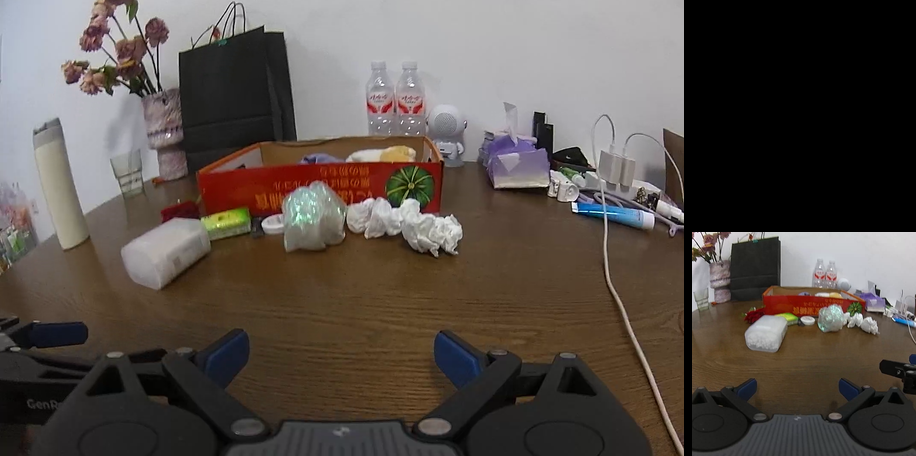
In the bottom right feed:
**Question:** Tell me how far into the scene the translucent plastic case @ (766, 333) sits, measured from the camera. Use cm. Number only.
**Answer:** 21.4

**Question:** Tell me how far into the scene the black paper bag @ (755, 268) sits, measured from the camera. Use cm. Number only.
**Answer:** 50.5

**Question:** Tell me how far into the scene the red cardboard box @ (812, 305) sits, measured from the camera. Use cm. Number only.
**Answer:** 36.6

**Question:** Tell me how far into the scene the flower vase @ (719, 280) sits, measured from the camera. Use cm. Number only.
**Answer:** 49.8

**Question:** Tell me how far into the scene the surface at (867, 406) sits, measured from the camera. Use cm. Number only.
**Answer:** 7.6

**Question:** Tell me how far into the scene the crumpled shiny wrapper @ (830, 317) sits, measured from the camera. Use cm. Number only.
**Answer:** 28.9

